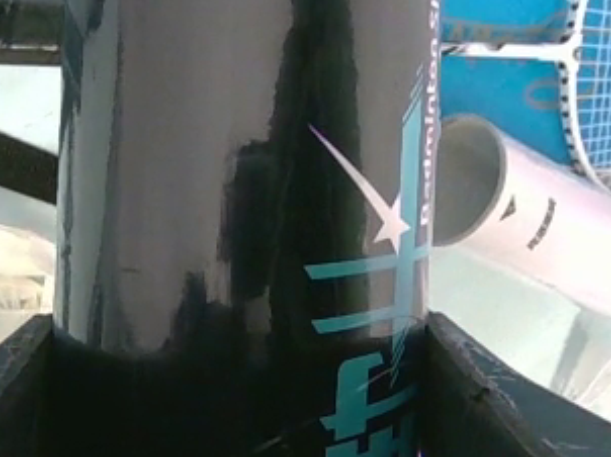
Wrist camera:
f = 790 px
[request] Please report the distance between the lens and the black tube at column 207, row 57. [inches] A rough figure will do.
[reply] 4 inches
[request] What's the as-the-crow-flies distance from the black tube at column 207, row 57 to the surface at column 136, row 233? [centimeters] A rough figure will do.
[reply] 3 centimeters
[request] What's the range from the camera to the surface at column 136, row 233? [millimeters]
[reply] 113 millimeters
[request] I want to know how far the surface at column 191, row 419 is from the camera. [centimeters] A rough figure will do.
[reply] 11 centimeters
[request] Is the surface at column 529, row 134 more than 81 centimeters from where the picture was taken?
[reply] no
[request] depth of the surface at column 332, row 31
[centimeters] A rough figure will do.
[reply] 11 centimeters
